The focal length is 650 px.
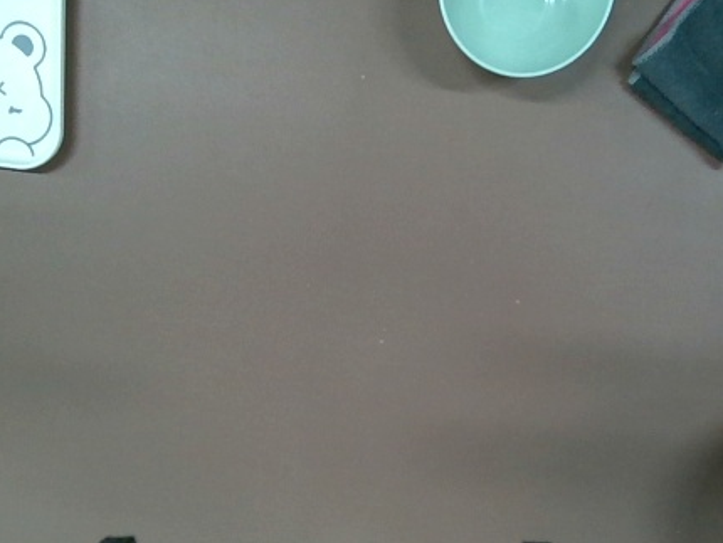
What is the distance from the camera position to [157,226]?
21.35 inches

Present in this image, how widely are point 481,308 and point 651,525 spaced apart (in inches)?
10.09

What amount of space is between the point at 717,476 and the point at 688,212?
236mm

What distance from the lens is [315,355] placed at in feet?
1.813

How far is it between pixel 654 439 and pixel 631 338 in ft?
0.313

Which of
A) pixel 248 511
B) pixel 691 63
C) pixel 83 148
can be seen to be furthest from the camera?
pixel 248 511

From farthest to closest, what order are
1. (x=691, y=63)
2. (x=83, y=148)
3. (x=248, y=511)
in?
1. (x=248, y=511)
2. (x=83, y=148)
3. (x=691, y=63)

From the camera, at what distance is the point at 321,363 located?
21.80 inches

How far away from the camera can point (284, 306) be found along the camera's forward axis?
548 mm

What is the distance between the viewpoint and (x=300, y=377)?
55.7 centimetres

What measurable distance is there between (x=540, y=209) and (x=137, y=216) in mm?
329

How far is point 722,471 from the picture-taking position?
55.2cm

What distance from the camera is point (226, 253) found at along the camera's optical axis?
543 millimetres

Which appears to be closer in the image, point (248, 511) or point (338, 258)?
point (338, 258)

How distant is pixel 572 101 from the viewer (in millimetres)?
512

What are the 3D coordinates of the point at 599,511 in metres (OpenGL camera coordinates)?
(0.214, -0.216, -0.563)

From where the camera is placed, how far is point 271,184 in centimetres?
53.3

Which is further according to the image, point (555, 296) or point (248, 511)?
point (248, 511)

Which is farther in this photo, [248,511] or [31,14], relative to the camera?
[248,511]

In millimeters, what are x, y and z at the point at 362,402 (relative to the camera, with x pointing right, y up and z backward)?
(1, -114, -557)

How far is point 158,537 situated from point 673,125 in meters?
0.567

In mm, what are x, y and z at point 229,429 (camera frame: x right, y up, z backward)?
(-116, -139, -566)

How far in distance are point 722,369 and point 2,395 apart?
625mm
